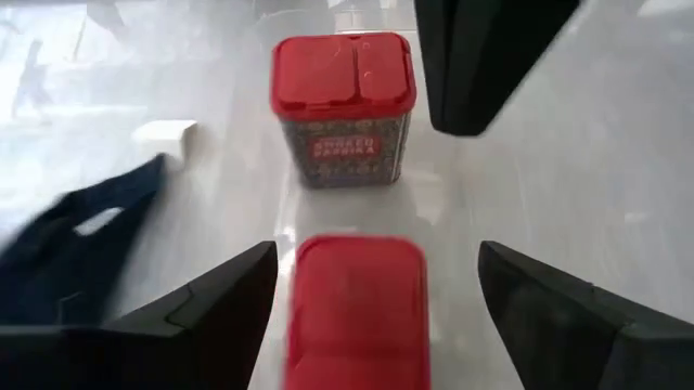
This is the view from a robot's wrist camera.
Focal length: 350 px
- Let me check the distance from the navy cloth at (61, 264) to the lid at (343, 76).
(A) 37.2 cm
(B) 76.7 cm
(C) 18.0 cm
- (C) 18.0 cm
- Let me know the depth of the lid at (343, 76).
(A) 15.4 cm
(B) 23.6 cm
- (A) 15.4 cm
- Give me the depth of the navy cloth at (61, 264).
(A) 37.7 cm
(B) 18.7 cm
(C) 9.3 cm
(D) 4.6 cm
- (B) 18.7 cm
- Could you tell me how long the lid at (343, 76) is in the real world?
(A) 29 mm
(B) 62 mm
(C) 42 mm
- (B) 62 mm
